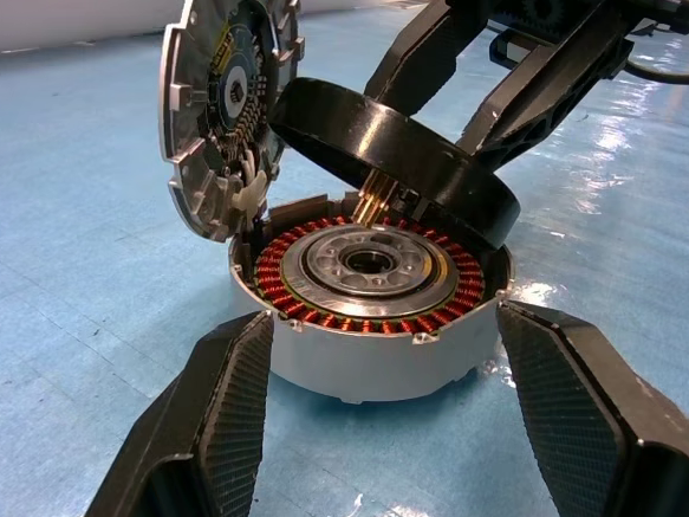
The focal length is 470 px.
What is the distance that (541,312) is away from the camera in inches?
3.60

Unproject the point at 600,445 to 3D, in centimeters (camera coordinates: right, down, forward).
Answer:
(3.6, 2.6, 6.5)

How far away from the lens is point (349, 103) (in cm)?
11.7

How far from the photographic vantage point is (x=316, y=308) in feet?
0.437

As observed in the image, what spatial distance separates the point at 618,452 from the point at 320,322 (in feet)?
0.270

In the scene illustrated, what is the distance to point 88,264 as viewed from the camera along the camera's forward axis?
0.626ft

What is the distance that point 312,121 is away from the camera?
0.121 meters

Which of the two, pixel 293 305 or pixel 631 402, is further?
pixel 293 305

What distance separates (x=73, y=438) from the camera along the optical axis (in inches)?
4.95

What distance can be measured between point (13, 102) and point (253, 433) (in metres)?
0.377

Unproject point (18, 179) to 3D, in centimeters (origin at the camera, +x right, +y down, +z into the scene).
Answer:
(-17.7, -4.3, 24.8)

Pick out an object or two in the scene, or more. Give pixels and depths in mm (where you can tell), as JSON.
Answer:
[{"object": "copper winding ring", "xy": [318, 307]}, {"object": "motor housing", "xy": [372, 351], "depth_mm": 118}]

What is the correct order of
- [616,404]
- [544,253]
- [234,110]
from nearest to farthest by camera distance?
[616,404], [234,110], [544,253]

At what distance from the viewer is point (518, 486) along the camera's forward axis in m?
0.121

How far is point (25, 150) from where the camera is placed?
0.912 ft

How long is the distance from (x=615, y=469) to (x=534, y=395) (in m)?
0.027

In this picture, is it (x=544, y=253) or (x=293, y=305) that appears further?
(x=544, y=253)

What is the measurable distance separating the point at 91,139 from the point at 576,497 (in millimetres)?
322
